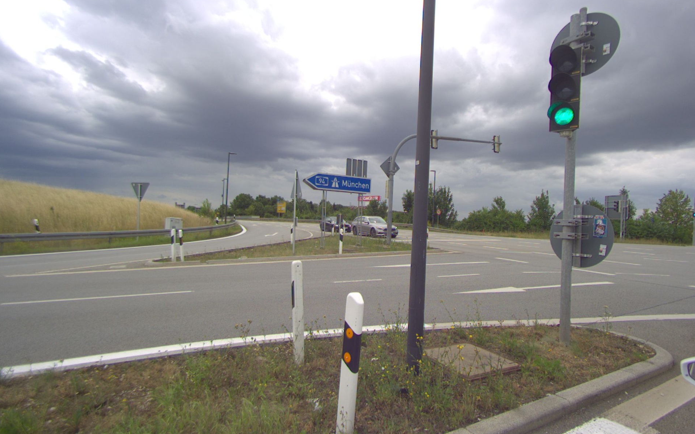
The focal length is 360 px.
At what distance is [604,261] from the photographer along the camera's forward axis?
13031mm

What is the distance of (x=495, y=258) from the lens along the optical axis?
42.7ft

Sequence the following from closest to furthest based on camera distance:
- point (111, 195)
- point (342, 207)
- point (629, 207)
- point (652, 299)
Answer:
point (652, 299) → point (111, 195) → point (629, 207) → point (342, 207)

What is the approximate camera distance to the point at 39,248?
14669mm

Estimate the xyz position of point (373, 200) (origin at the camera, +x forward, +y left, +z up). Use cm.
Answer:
(6617, -493, 299)

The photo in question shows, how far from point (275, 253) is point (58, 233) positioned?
969 cm

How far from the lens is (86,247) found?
1606cm

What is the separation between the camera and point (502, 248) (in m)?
17.0

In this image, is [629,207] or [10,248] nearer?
[10,248]

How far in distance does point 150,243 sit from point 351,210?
173ft

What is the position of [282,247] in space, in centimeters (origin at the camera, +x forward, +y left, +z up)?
(1595, 286, -128)

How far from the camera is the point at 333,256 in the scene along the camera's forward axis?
43.0 feet

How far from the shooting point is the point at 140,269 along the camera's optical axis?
955cm

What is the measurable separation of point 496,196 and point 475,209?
2967 mm

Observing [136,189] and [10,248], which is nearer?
[10,248]

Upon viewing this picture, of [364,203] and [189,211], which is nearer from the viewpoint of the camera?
[189,211]

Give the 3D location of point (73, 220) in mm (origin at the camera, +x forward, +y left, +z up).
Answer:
(20821, 15772, -218)

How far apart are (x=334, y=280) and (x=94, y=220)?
20045mm

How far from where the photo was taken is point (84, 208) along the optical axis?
925 inches

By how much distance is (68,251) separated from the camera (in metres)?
14.5

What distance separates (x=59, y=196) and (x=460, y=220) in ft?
131

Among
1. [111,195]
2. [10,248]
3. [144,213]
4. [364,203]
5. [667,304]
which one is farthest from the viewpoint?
[364,203]

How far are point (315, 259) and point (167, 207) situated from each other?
85.1 feet
